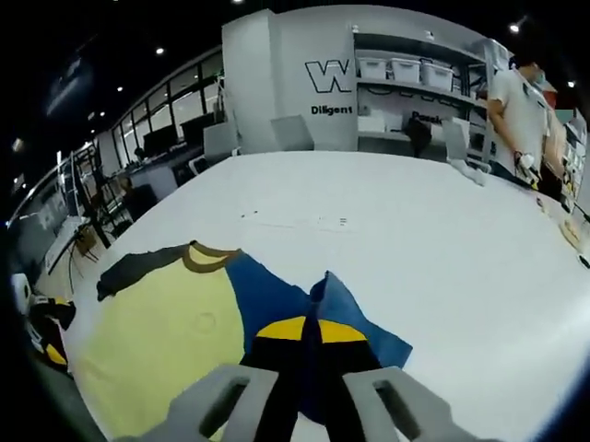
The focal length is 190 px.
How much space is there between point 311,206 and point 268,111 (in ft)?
7.105

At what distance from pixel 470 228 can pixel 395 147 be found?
1756mm

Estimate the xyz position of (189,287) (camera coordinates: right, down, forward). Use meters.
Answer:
(-0.190, 0.093, 0.268)

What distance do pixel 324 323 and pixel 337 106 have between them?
2.561 m

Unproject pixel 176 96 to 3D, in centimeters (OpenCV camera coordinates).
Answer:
(-265.9, -278.3, 261.4)

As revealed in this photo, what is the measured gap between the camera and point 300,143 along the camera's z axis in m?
1.845

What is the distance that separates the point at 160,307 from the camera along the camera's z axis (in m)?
0.233

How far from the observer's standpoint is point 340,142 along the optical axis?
229.9 cm

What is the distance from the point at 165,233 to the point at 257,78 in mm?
2321

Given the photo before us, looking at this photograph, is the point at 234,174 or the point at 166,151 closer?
the point at 234,174

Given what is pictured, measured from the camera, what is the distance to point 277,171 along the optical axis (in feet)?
2.219

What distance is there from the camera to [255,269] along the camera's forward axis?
295 millimetres

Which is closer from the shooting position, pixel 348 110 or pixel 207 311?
pixel 207 311

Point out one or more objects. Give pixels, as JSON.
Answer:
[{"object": "person", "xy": [518, 110]}]

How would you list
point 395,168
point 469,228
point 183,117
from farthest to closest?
point 183,117 > point 395,168 > point 469,228

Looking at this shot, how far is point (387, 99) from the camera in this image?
1.822 metres

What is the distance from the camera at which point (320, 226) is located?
1.245 ft

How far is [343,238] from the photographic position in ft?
1.132
